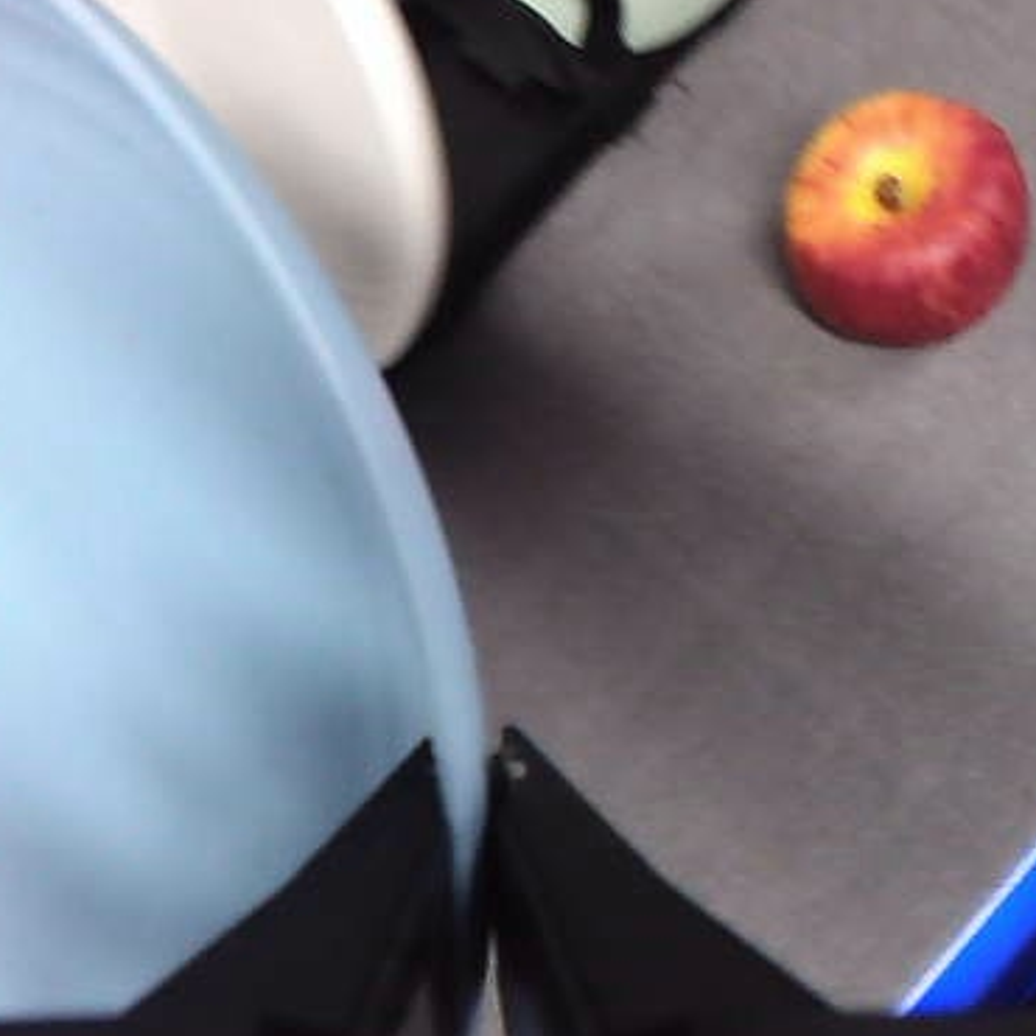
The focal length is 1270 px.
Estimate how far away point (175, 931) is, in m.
0.176
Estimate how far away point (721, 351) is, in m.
0.436
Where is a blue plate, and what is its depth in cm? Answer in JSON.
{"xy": [9, 603], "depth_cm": 18.2}
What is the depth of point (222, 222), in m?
0.140
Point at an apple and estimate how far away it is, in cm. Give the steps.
Position in the image: (905, 203)
Edges: (907, 93), (907, 345)
Size in pixels = 345 - 93 = 252 px
Real size: about 7.6 cm
Distance from the camera = focal length * real size / size in pixels = 1270 * 7.6 / 252 = 38.3 cm
